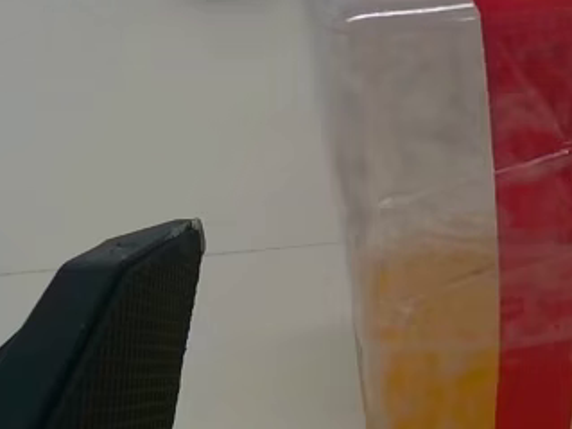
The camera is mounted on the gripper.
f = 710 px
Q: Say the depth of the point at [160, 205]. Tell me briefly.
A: The camera sees the point at [160, 205] at a depth of 10.9 in.
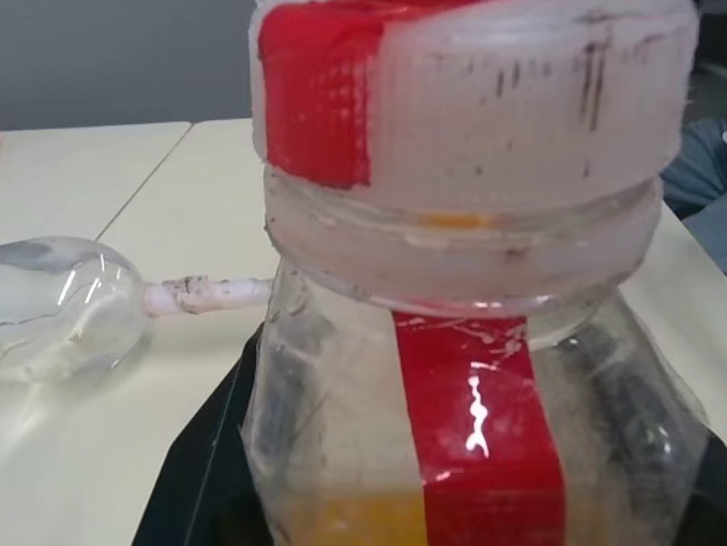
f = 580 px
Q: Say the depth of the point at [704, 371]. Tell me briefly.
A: The camera sees the point at [704, 371] at a depth of 10.0 in.
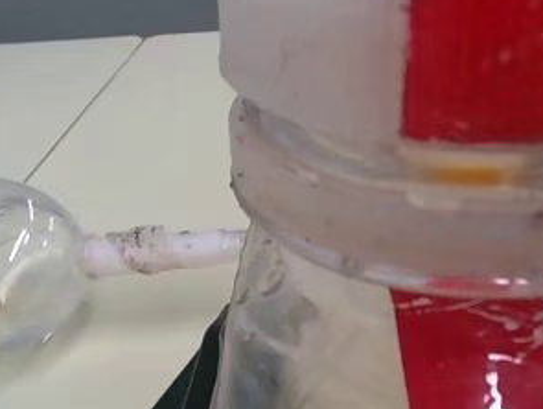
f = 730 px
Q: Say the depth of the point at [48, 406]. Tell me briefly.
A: The camera sees the point at [48, 406] at a depth of 10.5 in.
